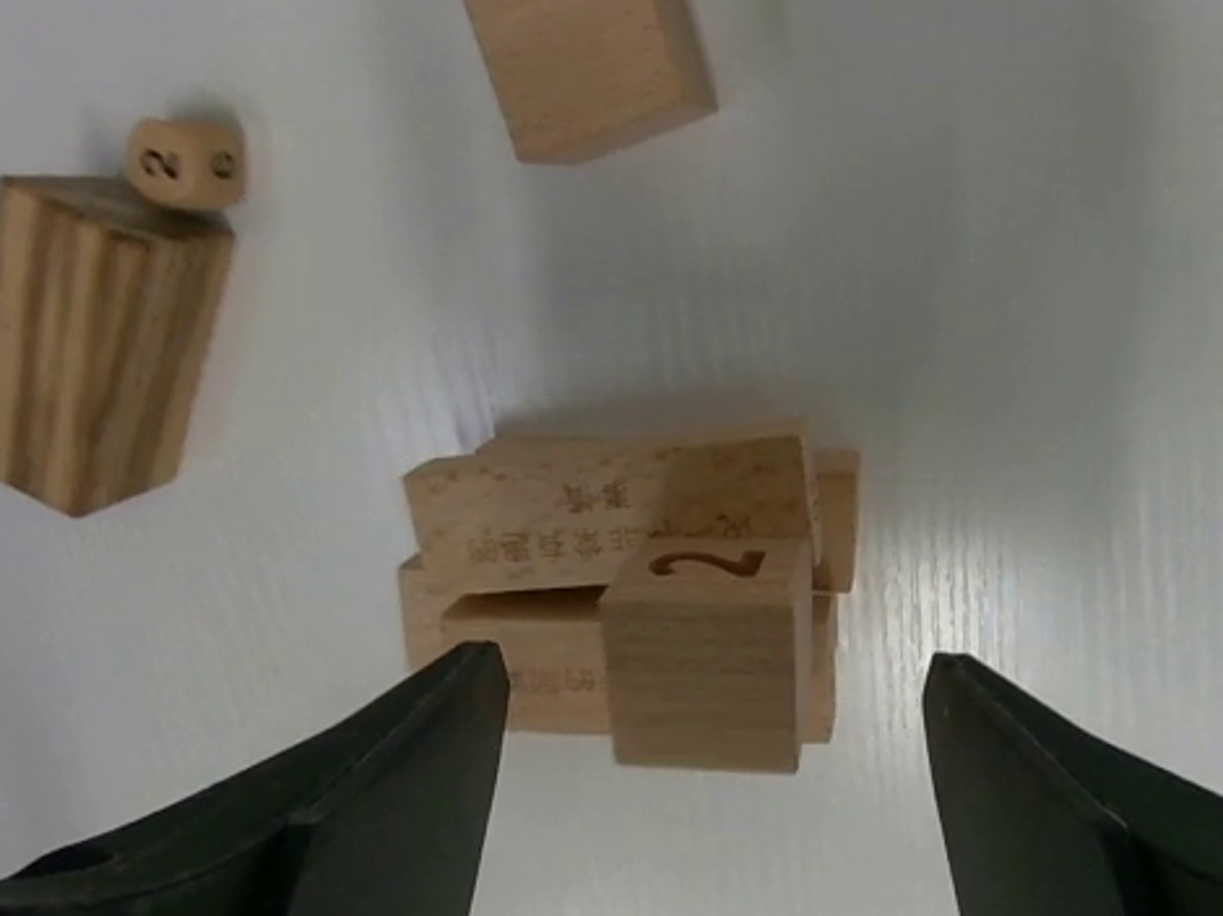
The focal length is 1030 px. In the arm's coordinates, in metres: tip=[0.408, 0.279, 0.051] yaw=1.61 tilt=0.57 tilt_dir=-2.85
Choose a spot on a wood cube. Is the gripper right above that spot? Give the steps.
Wood cube: at (581, 19)
Spot straight below the gripper: (712, 660)
Error right in the picture ≈ -0.024 m
Error up in the picture ≈ 0.093 m
Picture right, in the arm's axes = (cos(yaw), sin(yaw)) = (cos(1.61), sin(1.61)) = (-0.039, 0.999)
Picture up, in the arm's axes = (-sin(yaw), cos(yaw)) = (-0.999, -0.039)
Move = error right × picture right + error up × picture up = -0.024 × (-0.039, 0.999) + 0.093 × (-0.999, -0.039) = (-0.092, -0.028) m
Goal = tip + move = (0.408, 0.279) + (-0.092, -0.028) = (0.316, 0.251) m
Distance to move = √((-0.092)² + (-0.028)²) = 0.096 m
Lined up (within 0.02 m)? 0.096 ≥ 0.02, so no
